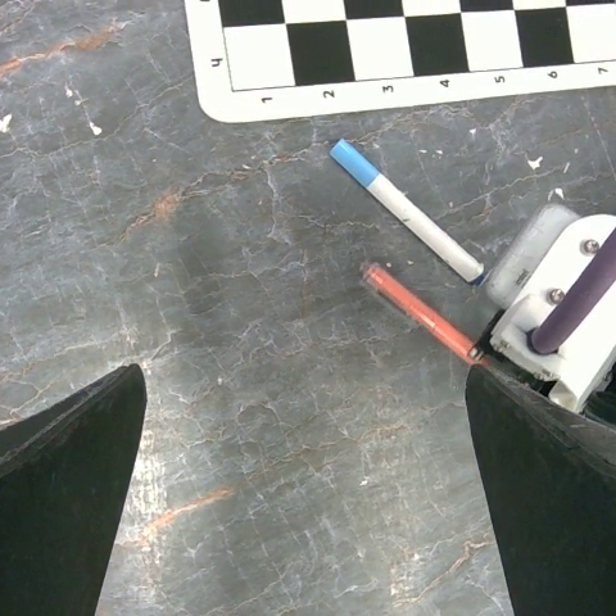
Query: How close are the fingertips to the pen seen at x=420, y=312, distance-wise, in inches? Round it.
Result: ~8 in.
Query: How far ahead along the tool axis is the blue cap seen at x=354, y=162 from the TCP, in inches? Round it.
Result: ~8 in.
Query: Operator check: the blue cap seen at x=354, y=162 left or right of TCP?
Result: Right.
